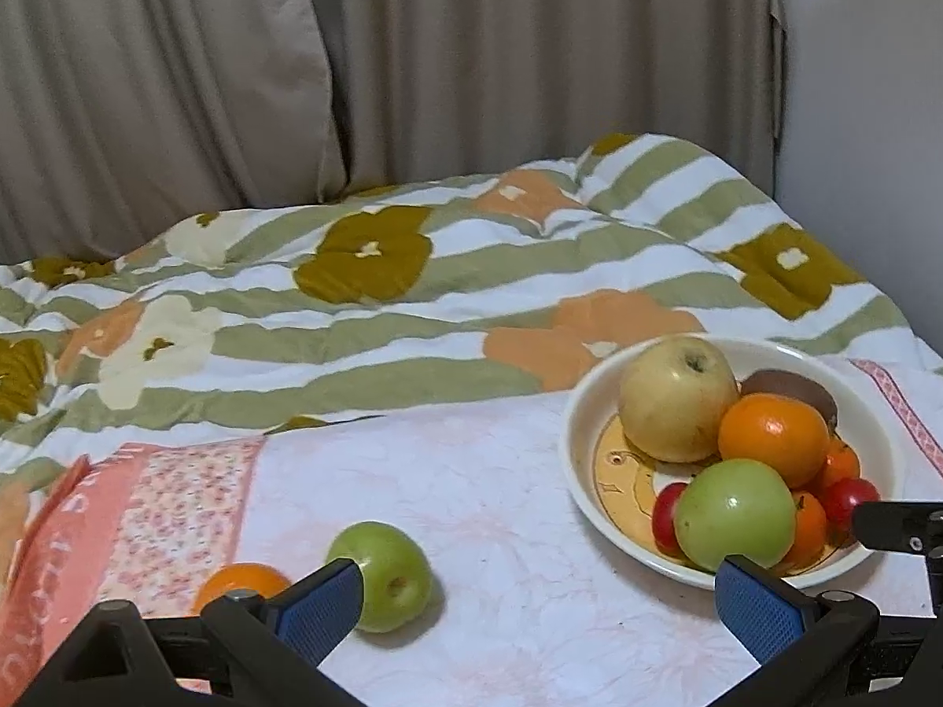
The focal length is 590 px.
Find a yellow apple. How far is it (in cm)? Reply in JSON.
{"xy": [676, 391], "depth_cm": 30.7}
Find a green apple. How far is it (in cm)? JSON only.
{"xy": [392, 565], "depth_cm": 26.0}
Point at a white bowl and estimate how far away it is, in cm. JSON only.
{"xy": [873, 436], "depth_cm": 31.4}
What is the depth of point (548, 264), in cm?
84.1
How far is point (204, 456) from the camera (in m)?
0.382
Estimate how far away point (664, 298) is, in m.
0.778
